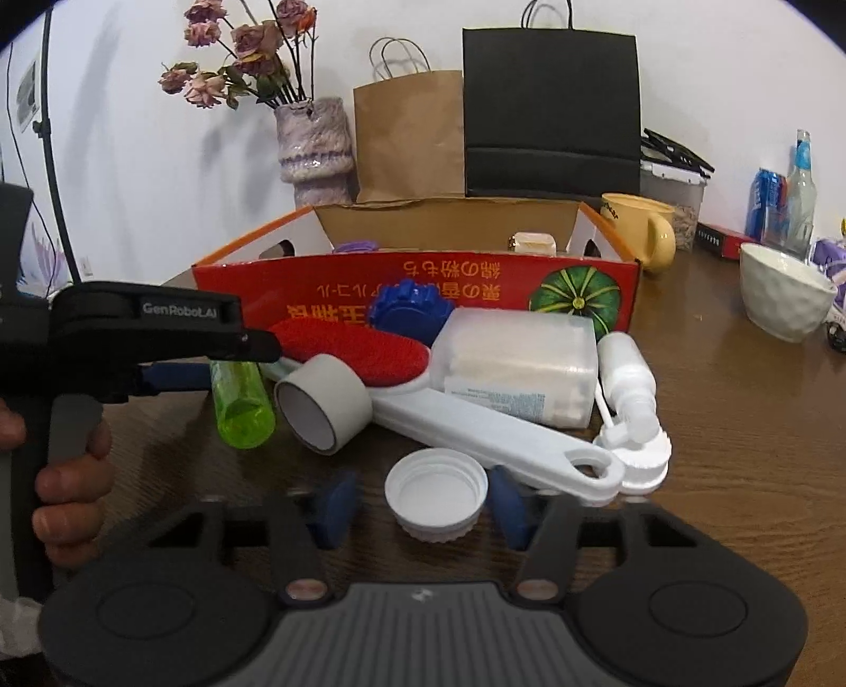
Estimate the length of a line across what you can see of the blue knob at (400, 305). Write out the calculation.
True size ≈ 4.5 cm
Edges: (375, 297), (446, 320)
Apparent size = sqrt((446 - 375)^2 + (320 - 297)^2) = 75 px
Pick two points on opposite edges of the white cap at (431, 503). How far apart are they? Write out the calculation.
True size ≈ 3.7 cm
Edges: (421, 541), (446, 448)
Apparent size = sqrt((446 - 421)^2 + (541 - 448)^2) = 96 px
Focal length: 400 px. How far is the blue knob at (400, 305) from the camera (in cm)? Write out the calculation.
Distance = focal length * true size / apparent size = 400 * 4.5 / 75 = 24.0 cm
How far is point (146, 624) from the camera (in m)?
0.039
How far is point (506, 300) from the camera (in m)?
0.237
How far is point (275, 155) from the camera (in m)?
0.697
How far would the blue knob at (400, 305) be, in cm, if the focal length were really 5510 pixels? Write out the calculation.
Distance = focal length * true size / apparent size = 5510 * 4.5 / 75 = 330.6 cm
